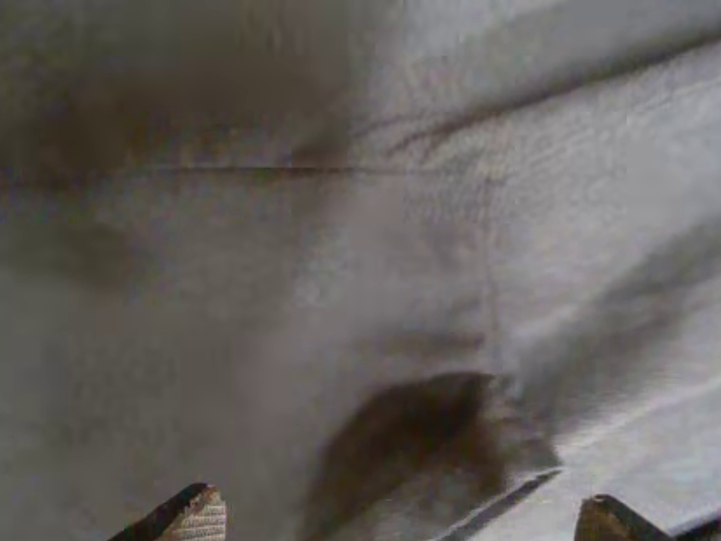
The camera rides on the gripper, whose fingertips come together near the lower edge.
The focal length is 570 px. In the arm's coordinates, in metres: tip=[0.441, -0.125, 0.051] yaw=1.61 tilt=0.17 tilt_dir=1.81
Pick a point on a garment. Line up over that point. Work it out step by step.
Garment: pixel (435, 250)
Spot straight below the gripper: (365, 356)
Gap right in the picture: about 0.017 m
Gap up in the picture: about 0.028 m
Picture right, in the arm's axes = (cos(yaw), sin(yaw)) = (cos(1.61), sin(1.61)) = (-0.039, 0.999)
Picture up, in the arm's axes = (-sin(yaw), cos(yaw)) = (-0.999, -0.039)
Move = gap right * picture right + gap up * picture up = 0.017 * (-0.039, 0.999) + 0.028 * (-0.999, -0.039) = (-0.029, 0.016) m
Goal = tip + move = (0.441, -0.125) + (-0.029, 0.016) = (0.412, -0.109) m
Length of the move = sqrt((-0.029)^2 + 0.016^2) = 0.033 m
Lined up before the move (within 0.02 m)? 0.033 >= 0.02, so no
